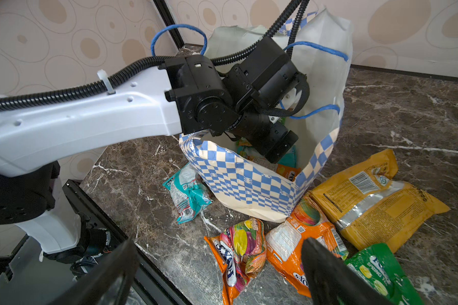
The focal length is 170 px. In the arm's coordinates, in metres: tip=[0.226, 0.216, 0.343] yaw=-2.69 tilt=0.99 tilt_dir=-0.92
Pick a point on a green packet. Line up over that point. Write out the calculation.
Green packet: pixel (373, 263)
Going straight down, the gripper lands at: (262, 251)
Offset right in the picture ≈ 0.179 m
Offset up in the picture ≈ -0.014 m
Picture right, in the arm's axes = (cos(yaw), sin(yaw)) = (cos(-2.69), sin(-2.69)) = (-0.900, -0.436)
Picture up, in the arm's axes = (-sin(yaw), cos(yaw)) = (0.436, -0.900)
Move = offset right × picture right + offset up × picture up = 0.179 × (-0.900, -0.436) + (-0.014) × (0.436, -0.900) = (-0.167, -0.065) m
Goal = tip + move = (0.226, 0.216) + (-0.167, -0.065) = (0.059, 0.151) m
Length of the move = √((-0.167)² + (-0.065)²) = 0.179 m
Lined up to begin with (within 0.02 m)? 0.179 ≥ 0.02, so no
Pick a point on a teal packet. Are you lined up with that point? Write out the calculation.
Teal packet: pixel (190, 194)
Going straight down, the gripper lands at: (262, 251)
Offset right in the picture ≈ -0.160 m
Offset up in the picture ≈ 0.113 m
Picture right, in the arm's axes = (cos(yaw), sin(yaw)) = (cos(-2.69), sin(-2.69)) = (-0.900, -0.436)
Picture up, in the arm's axes = (-sin(yaw), cos(yaw)) = (0.436, -0.900)
Move = offset right × picture right + offset up × picture up = -0.160 × (-0.900, -0.436) + 0.113 × (0.436, -0.900) = (0.193, -0.032) m
Goal = tip + move = (0.226, 0.216) + (0.193, -0.032) = (0.419, 0.184) m
Length of the move = √(0.193² + (-0.032)²) = 0.196 m
Lined up (within 0.02 m)? 0.196 ≥ 0.02, so no
